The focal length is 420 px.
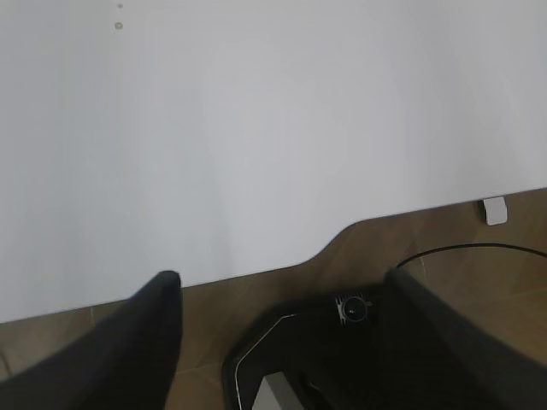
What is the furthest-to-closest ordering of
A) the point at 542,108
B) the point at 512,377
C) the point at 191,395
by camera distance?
the point at 191,395 → the point at 542,108 → the point at 512,377

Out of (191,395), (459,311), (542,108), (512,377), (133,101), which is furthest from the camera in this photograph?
(459,311)

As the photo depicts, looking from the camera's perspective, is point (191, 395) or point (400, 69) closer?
point (400, 69)

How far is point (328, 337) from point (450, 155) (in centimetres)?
62.9

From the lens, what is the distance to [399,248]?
1048mm

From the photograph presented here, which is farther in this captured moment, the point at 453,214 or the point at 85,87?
the point at 453,214

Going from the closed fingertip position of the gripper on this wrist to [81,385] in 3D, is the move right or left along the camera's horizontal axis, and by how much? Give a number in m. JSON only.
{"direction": "left", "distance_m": 0.033}

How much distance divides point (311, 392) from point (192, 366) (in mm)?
314

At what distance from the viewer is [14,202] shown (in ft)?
0.992

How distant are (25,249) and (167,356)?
9.49 inches

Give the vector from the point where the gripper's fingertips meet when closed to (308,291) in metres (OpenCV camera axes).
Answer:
(0.079, 0.206, 0.871)

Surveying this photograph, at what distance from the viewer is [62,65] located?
32.6cm

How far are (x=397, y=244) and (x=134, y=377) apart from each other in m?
1.023

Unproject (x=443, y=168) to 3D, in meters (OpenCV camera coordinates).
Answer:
(0.143, -0.019, 0.356)

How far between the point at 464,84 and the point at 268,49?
17.6 centimetres

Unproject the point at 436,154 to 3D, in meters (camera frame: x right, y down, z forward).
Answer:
(0.138, -0.031, 0.358)

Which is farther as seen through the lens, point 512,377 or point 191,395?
point 191,395

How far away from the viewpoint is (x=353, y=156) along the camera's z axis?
1.137 ft

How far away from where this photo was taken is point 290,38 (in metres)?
0.359

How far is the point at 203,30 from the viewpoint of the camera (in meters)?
0.349

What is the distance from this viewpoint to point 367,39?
1.211 feet

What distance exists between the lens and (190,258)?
1.025 ft

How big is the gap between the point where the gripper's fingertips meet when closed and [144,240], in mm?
214

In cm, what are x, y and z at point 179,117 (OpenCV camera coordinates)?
(-7.5, -5.8, 33.2)

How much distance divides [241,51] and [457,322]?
12.03 inches

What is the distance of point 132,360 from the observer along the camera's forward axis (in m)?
0.085

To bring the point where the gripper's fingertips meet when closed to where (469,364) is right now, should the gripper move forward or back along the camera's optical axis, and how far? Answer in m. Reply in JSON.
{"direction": "back", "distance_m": 0.048}
